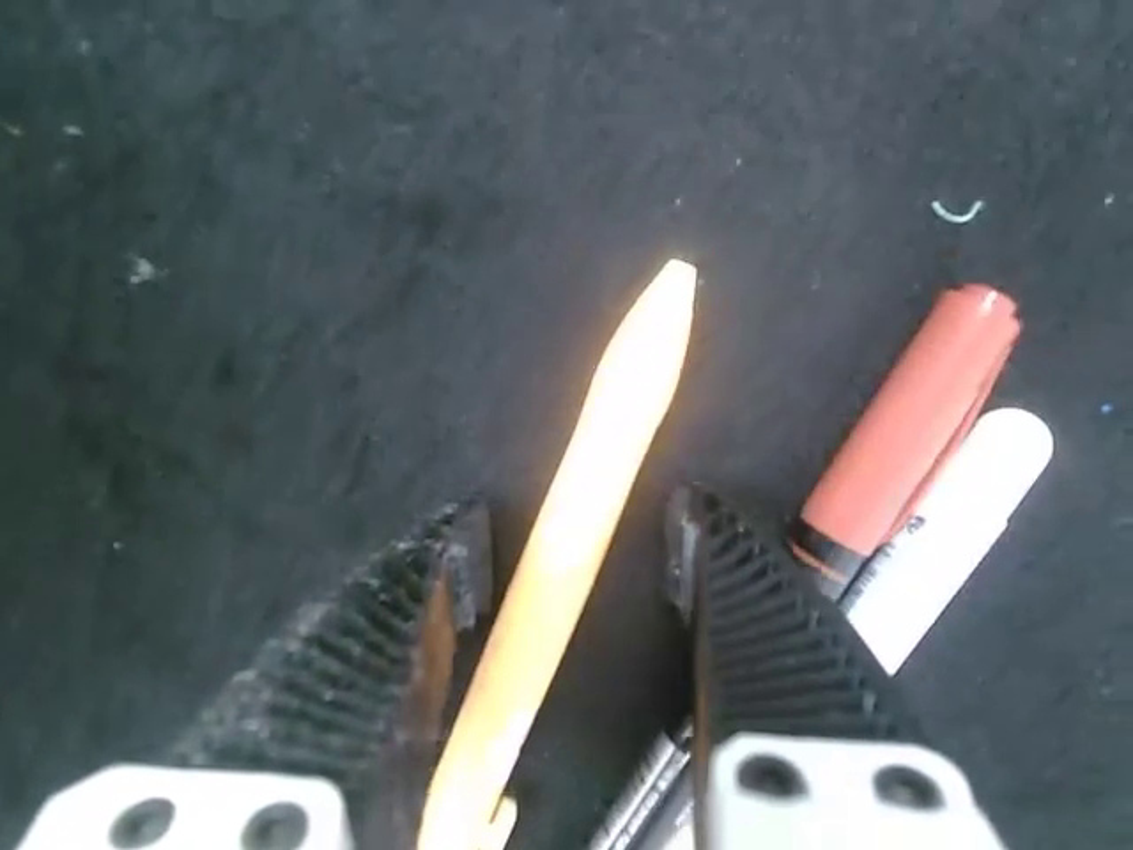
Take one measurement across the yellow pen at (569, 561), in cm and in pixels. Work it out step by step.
Physical span ≈ 1.1 cm
Endpoints: (524, 545), (597, 572)
Span in pixels = √((597 − 524)² + (572 − 545)²) = 78 px
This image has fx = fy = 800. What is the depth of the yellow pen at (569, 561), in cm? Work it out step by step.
Depth = focal length × physical span / span in pixels = 800 × 1.1 / 78 = 11.3 cm
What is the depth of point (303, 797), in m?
0.07
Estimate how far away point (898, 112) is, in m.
0.11
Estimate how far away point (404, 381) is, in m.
0.12
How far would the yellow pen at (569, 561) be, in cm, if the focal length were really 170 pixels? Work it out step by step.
Depth = focal length × physical span / span in pixels = 170 × 1.1 / 78 = 2.4 cm
